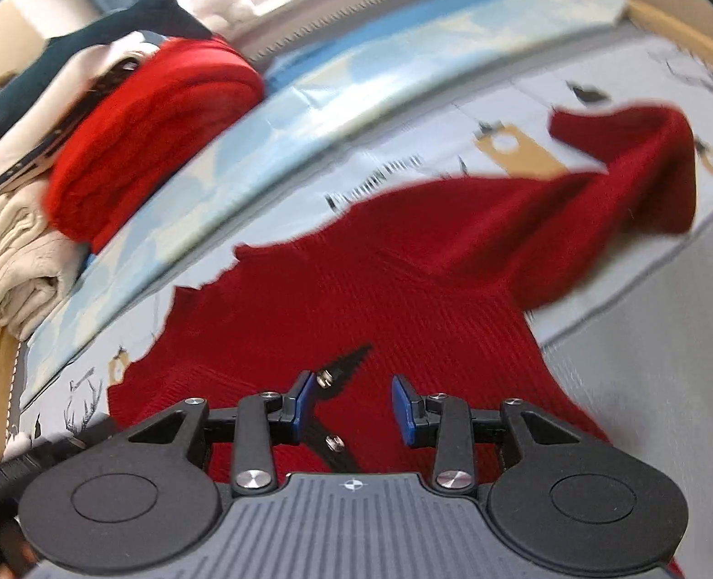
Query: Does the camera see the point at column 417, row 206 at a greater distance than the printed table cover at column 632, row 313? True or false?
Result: True
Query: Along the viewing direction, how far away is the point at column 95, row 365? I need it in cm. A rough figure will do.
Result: 46 centimeters
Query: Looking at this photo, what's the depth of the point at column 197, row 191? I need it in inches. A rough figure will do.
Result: 22 inches
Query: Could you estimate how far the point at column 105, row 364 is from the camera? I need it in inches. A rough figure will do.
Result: 18 inches
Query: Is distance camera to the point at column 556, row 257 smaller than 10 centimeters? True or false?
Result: False
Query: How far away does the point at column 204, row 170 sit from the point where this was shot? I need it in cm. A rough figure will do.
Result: 57 centimeters
